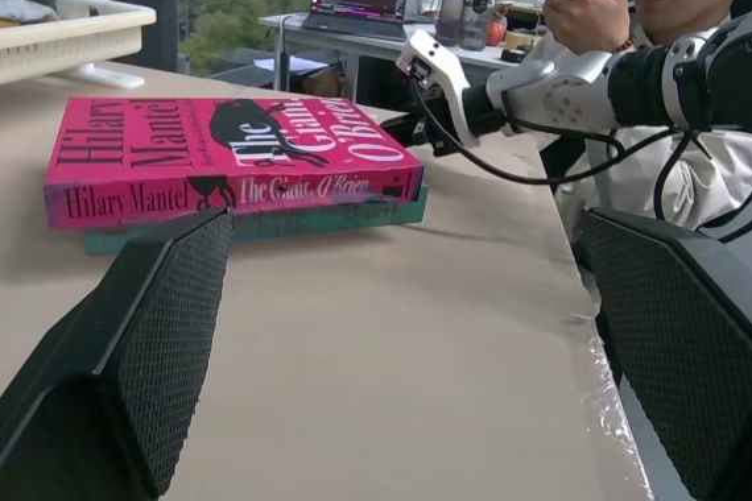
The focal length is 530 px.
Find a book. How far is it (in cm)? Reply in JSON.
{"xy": [135, 161], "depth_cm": 30.9}
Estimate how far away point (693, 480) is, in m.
0.067
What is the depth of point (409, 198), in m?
0.369
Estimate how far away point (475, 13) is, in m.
1.439
